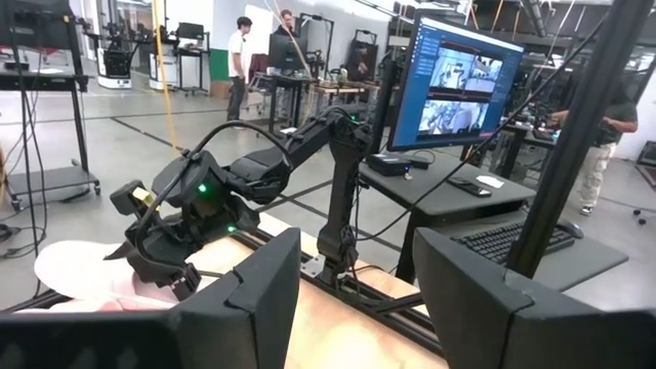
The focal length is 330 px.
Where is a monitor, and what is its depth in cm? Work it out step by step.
Location: (461, 68)
Edge pixels: (443, 146), (470, 30)
Span in pixels = √((470 - 443)² + (146 - 30)²) = 119 px
Physical span ≈ 39.2 cm
Depth = focal length · physical span / span in pixels = 330 · 39.2 / 119 = 108.7 cm
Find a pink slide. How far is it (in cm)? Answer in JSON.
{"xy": [96, 281], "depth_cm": 44.4}
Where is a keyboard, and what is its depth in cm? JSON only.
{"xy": [490, 242], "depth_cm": 94.0}
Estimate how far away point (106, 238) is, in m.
2.220
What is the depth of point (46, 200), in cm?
248.0
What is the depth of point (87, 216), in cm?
240.4
